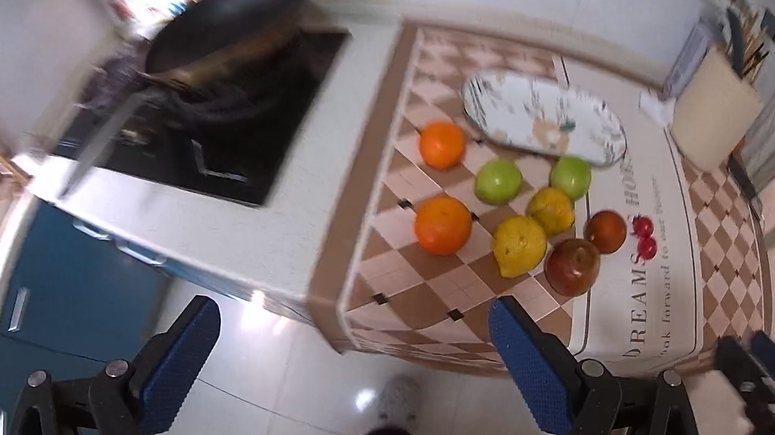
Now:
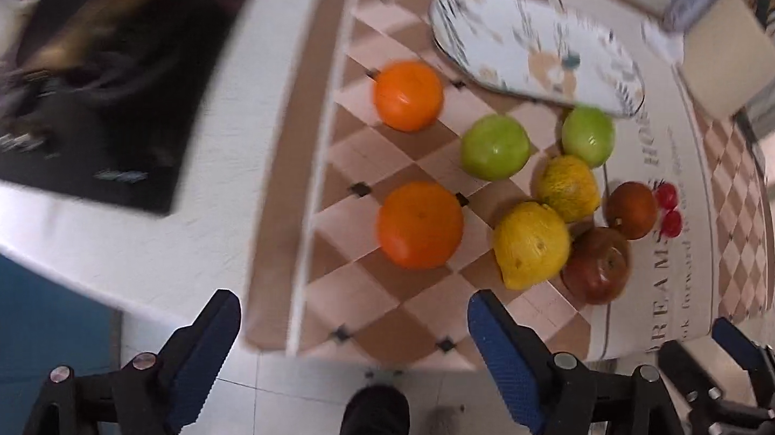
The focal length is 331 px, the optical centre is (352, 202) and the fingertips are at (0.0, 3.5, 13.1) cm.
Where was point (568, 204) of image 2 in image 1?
[548, 218]
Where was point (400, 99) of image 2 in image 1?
[436, 147]
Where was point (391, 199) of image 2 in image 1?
[424, 207]
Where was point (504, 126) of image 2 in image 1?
[504, 165]
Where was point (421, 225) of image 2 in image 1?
[442, 220]
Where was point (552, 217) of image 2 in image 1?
[533, 223]
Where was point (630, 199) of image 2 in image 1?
[601, 221]
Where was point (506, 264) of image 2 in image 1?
[500, 255]
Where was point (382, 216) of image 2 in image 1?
[417, 221]
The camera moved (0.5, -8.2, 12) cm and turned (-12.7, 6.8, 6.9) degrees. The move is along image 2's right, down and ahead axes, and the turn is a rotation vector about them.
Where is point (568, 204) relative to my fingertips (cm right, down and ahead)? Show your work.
Match in image 1: (548, 218)
Lens distortion: noticeable, but triangulation still works here
Corrected for the turn = (548, 218) rotated by (12.7, -6.8, -6.9) degrees = (498, 125)
Parallax in y = 125 - 204 = -79 px
Pixels from centre = 125 - 202 = -77 px
Depth = (focal length * move down - pixels from centre * move ahead) / parallax = (331 * (-8.2) - (-77) * 12) / (-79) = (-2714.2 - (-924)) / (-79) = -1790.2 / (-79) = 22.7 cm
Right of the camera: about 17.5 cm
Down from the camera: about 0.2 cm
Offset = (right, down, depth) - fingertips = (17.5, 0.2, 22.7) - (0.0, 3.5, 13.1) = (17.5, -3.3, 9.6) cm
Would the fingertips close on that exact spot? no
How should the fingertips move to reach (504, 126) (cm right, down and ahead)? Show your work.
Match in image 1: (504, 165)
Lens distortion: noticeable, but triangulation still works here
Corrected for the turn = (504, 165) rotated by (12.7, -6.8, -6.9) degrees = (456, 75)
Parallax in y = 75 - 126 = -51 px
Pixels from centre = 75 - 202 = -127 px
Depth = (focal length * move down - pixels from centre * move ahead) / parallax = (331 * (-8.2) - (-127) * 12) / (-51) = (-2714.2 - (-1524)) / (-51) = -1190.2 / (-51) = 23.3 cm
Right of the camera: about 11.8 cm
Down from the camera: about -5.9 cm
Offset = (right, down, depth) - fingertips = (11.8, -5.9, 23.3) - (0.0, 3.5, 13.1) = (11.8, -9.4, 10.2) cm
Would the fingertips close on that exact spot? no
